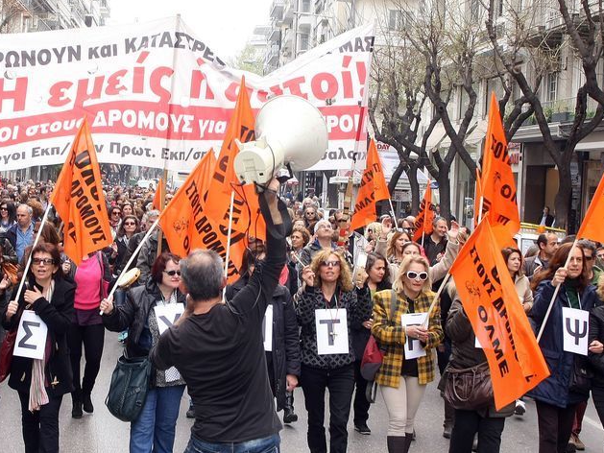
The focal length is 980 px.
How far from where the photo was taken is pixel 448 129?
2696 cm

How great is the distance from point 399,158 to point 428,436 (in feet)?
84.7

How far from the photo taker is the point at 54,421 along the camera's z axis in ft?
21.1

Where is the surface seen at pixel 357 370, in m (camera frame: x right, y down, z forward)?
(0.45, 1.17, 8.04)

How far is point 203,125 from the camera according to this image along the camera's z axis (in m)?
9.18

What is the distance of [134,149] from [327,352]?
9.05 ft

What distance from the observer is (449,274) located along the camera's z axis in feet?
22.6

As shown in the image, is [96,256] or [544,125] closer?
[96,256]

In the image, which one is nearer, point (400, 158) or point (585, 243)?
point (585, 243)

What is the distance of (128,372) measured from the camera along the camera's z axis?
20.8 ft

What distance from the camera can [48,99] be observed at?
26.1 ft

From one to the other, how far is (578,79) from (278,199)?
26.9m

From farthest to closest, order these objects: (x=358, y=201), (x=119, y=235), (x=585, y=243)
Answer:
(x=358, y=201) → (x=119, y=235) → (x=585, y=243)

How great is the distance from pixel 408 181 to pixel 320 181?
20.8 meters

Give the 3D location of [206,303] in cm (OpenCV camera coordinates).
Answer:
(-42, 34, 429)

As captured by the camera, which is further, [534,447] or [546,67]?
[546,67]

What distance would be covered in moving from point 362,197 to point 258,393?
36.9ft

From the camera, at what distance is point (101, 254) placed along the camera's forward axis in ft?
29.2

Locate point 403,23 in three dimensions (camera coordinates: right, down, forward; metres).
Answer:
(2.99, -6.01, 29.16)

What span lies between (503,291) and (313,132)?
2.05 meters

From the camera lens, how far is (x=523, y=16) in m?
24.0

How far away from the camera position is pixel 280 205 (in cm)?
437

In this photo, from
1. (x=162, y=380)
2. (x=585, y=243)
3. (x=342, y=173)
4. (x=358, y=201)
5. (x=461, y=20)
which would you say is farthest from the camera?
(x=461, y=20)
